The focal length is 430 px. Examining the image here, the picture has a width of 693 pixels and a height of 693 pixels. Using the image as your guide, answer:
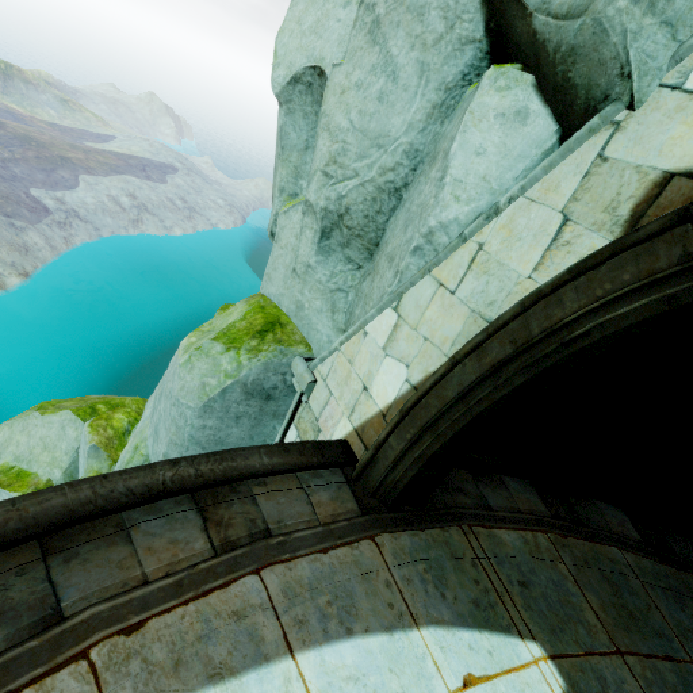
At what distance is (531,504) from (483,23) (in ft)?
15.1

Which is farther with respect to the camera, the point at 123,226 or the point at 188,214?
the point at 188,214

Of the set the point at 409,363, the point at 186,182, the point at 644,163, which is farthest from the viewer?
the point at 186,182

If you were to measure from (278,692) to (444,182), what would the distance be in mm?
3394

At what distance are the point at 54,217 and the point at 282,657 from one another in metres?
41.8

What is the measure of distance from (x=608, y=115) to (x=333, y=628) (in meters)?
3.51

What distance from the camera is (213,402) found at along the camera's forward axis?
5.57 metres

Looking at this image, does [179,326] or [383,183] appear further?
[179,326]

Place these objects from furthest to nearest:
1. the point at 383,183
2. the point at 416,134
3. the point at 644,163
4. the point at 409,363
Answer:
1. the point at 383,183
2. the point at 416,134
3. the point at 409,363
4. the point at 644,163

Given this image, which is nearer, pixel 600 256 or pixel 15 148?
pixel 600 256

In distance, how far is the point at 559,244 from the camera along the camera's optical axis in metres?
2.63

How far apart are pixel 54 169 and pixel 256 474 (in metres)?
47.1

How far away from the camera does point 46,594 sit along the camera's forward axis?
7.80 feet

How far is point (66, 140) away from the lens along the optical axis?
1859 inches

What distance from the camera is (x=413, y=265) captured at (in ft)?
11.8

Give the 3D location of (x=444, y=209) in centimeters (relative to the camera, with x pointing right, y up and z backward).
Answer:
(75, 106, -324)

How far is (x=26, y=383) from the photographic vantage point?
23.7m

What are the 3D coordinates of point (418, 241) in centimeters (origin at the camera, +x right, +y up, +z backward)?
(59, 86, -346)

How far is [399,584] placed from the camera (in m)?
3.31

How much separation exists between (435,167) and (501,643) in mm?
3672

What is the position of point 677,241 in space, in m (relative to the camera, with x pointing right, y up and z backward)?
(1.63, 0.52, -2.09)

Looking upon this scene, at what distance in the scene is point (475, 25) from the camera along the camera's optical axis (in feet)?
10.8

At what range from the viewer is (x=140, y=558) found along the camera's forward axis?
2.71 meters
